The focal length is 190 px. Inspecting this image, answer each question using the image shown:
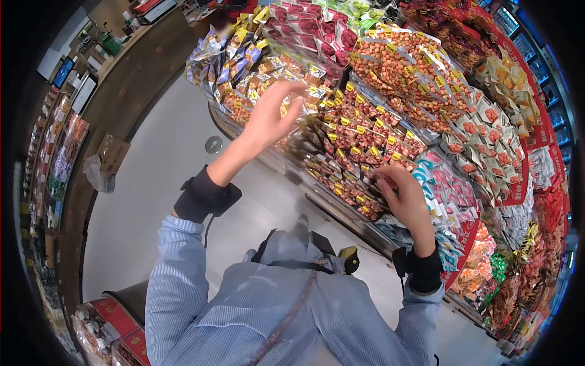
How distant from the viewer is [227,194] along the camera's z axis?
1.083 ft

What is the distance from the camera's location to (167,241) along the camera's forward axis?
0.782 ft

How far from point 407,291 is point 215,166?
439mm

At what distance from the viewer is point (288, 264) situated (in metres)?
0.417

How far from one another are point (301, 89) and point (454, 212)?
504mm

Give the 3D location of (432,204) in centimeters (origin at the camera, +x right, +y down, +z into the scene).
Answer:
(34.7, 4.4, 39.1)

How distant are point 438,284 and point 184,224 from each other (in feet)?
1.590

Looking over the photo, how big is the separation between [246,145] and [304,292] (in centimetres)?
24.7

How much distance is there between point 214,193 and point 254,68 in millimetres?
459

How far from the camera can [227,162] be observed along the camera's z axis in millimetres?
271

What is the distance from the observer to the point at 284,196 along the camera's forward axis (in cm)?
141.9

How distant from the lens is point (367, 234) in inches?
25.20

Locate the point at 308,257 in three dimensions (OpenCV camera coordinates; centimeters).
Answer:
(2.6, 17.6, 44.3)

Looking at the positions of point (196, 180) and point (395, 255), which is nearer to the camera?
point (196, 180)

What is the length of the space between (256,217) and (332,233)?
671 mm

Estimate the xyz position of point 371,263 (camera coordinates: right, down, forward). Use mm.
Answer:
(554, 569, 1252)

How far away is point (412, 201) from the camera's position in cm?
24.3

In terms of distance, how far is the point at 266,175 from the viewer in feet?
4.715

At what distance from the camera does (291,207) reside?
141.0cm
